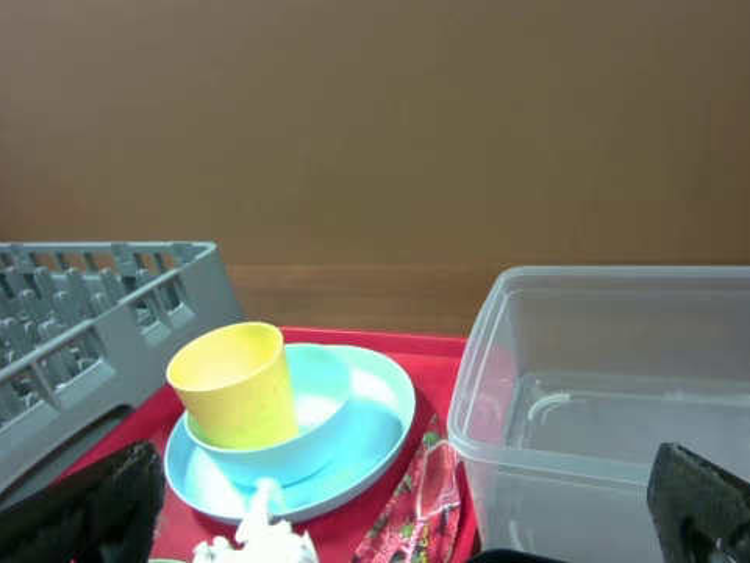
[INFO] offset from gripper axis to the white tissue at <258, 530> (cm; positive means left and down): (8, 17)
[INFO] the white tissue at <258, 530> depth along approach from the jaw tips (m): 0.12
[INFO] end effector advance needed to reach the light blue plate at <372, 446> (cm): 20
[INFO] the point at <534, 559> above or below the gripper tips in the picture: below
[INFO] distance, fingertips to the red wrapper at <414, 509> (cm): 23
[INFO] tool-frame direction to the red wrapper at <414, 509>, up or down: down
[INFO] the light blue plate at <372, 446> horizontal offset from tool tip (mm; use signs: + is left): 25
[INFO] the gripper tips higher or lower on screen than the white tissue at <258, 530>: higher
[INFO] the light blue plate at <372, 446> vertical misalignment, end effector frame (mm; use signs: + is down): 183
